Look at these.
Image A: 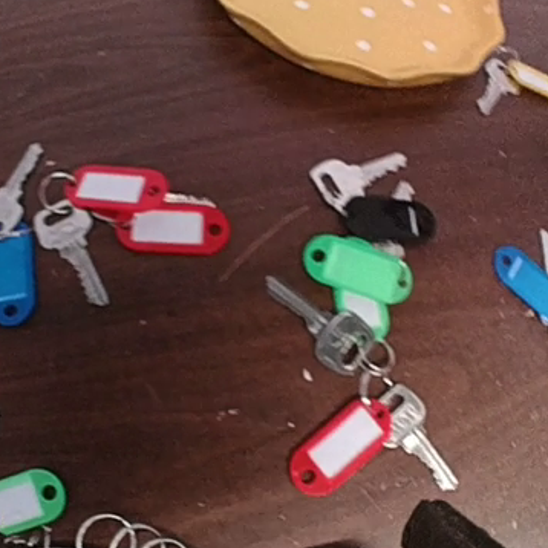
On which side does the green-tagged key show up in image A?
Left.

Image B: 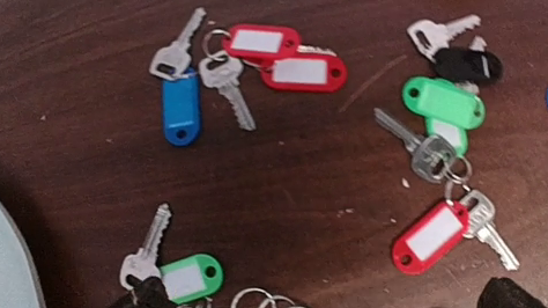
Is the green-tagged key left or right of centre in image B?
Left.

